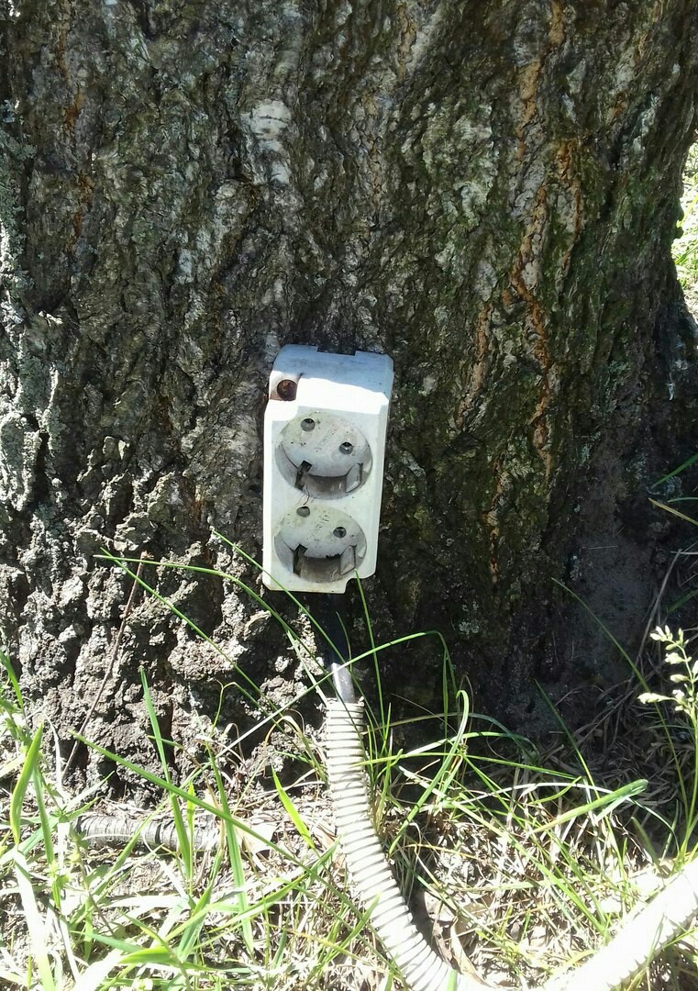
the upper socket hole near <324, 455> distance to camera	19.7 inches
point <308, 173> distance from the plastic housing near <323, 467>	5.0 inches
the upper socket hole near <324, 455> ↔ the green grass blade near <172, 797> distance	6.4 inches
the plastic housing z-depth	19.8 inches
Distance (point <281, 92>, the round socket recess near <320, 543>)	7.7 inches
the round socket recess near <320, 543> range from camera	20.6 inches
the green grass blade near <172, 797> depth	19.6 inches
